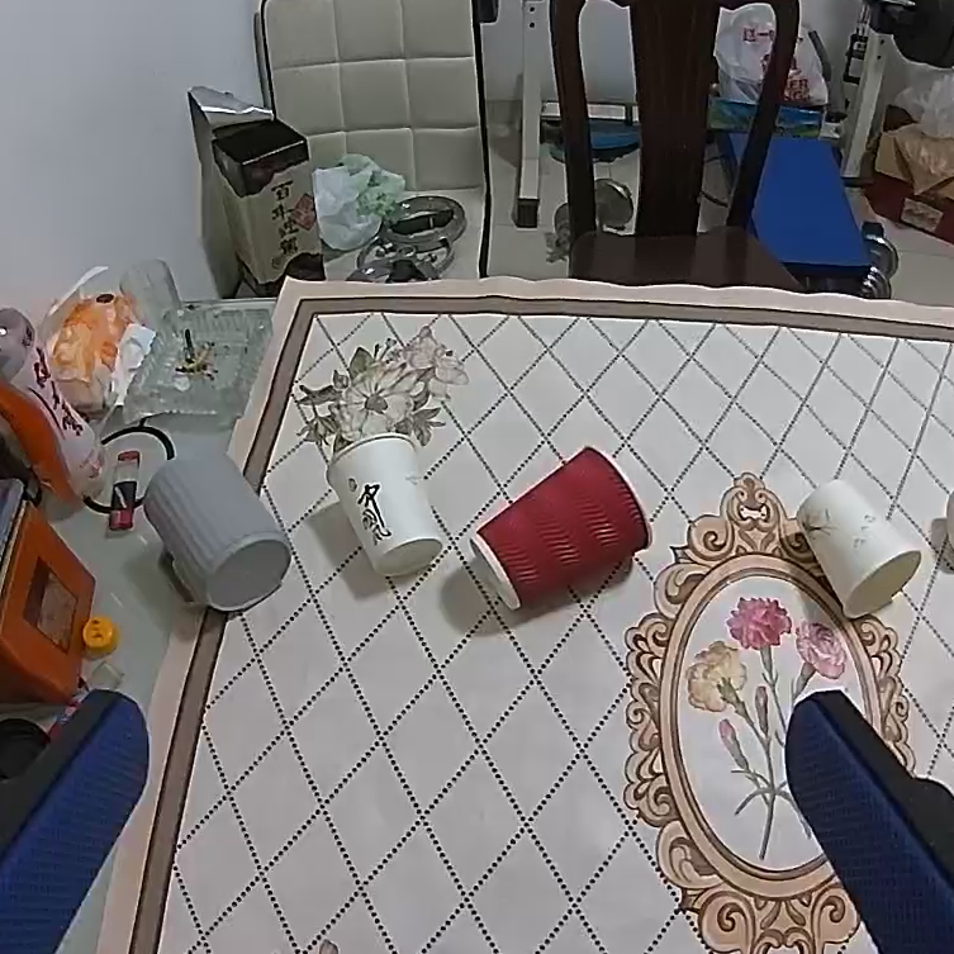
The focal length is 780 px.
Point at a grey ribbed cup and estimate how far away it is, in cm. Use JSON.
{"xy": [227, 549], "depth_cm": 52.5}
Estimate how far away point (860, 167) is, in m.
2.037
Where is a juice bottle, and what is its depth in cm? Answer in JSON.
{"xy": [1, 360], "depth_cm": 51.6}
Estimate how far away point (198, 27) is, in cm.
103.0
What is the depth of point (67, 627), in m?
0.543
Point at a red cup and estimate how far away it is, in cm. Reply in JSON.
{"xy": [579, 520], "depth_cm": 52.7}
